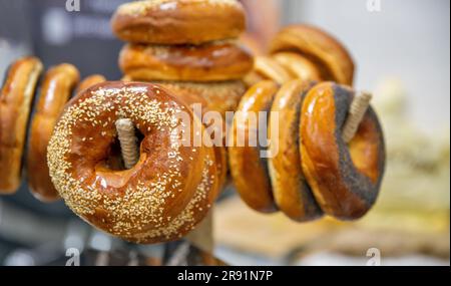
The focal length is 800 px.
The wooden dowel seen at (356,114) appears at a camera distance of 0.550 metres.
Judging by eye, the glazed bagel crust seen at (144,185) is 0.488 metres from the camera.
In this image, the depth of the point at (328,114) is roughly 0.535 metres.
